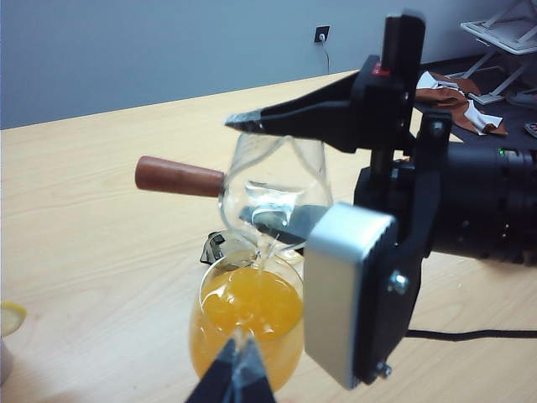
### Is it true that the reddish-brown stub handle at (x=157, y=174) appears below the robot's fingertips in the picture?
no

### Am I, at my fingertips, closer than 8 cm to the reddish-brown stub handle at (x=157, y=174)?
no

